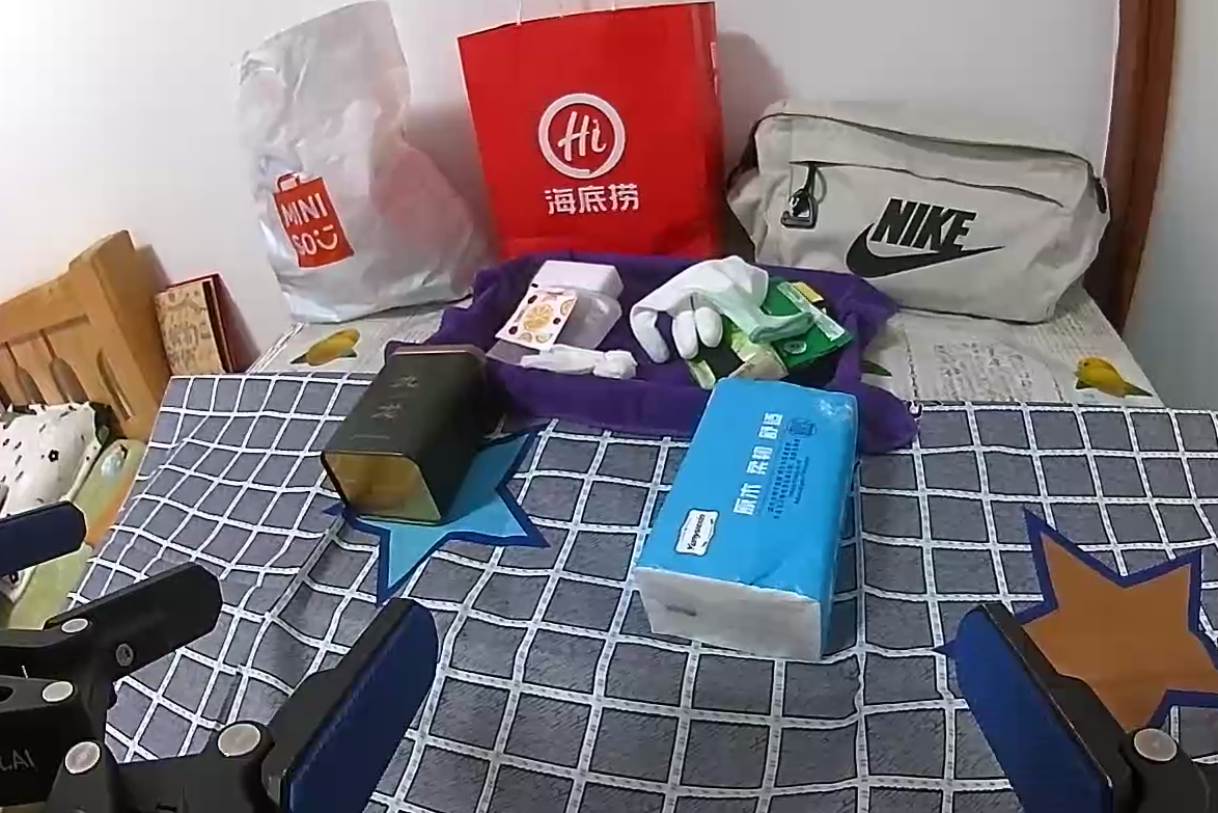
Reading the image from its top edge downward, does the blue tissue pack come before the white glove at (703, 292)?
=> No
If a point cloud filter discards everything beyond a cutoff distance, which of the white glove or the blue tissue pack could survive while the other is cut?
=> The blue tissue pack
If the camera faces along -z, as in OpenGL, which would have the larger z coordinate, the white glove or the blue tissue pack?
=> The blue tissue pack
